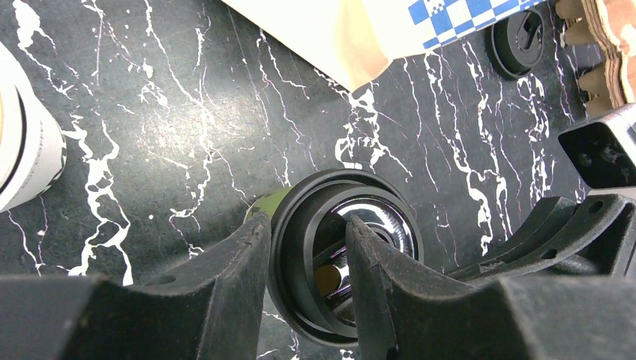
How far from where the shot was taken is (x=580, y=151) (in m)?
0.196

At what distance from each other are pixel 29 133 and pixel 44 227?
0.122 m

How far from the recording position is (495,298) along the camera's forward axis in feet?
0.109

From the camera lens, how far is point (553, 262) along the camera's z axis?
14.8cm

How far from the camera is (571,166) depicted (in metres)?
0.452

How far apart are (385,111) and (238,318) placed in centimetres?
26.7

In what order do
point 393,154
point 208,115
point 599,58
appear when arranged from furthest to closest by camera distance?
point 599,58 → point 393,154 → point 208,115

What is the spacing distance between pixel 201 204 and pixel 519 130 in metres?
0.386

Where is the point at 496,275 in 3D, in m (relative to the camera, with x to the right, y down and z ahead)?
(0.093, 0.046, 0.161)

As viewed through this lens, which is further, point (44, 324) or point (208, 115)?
point (208, 115)

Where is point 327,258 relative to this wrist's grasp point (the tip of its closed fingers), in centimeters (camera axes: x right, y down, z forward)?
(1.0, 1.8, 0.4)

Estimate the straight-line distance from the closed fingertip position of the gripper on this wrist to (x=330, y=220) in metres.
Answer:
0.011

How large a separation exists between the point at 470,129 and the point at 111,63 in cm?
34.6

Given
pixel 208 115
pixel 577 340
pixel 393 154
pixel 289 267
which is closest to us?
pixel 577 340

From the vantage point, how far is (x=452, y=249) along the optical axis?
350mm

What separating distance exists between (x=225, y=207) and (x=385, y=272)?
7.27 inches

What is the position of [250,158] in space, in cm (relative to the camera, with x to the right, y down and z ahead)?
(-4.9, -1.9, 25.4)

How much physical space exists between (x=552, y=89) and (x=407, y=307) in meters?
0.511

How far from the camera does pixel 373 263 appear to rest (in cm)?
8.9

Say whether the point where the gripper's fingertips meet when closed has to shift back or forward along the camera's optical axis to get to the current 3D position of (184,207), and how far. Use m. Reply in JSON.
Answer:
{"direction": "forward", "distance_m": 0.084}

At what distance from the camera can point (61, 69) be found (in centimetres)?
20.2

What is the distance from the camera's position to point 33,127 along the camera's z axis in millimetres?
110

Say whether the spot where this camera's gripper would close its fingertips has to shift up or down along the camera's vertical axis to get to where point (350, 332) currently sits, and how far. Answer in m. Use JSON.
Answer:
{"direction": "down", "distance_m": 0.050}

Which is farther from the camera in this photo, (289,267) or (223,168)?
(223,168)

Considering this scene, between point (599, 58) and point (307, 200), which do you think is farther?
point (599, 58)

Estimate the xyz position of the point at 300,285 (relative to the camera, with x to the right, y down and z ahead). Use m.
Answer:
(-0.005, 0.045, 0.143)

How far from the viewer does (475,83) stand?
0.366 metres
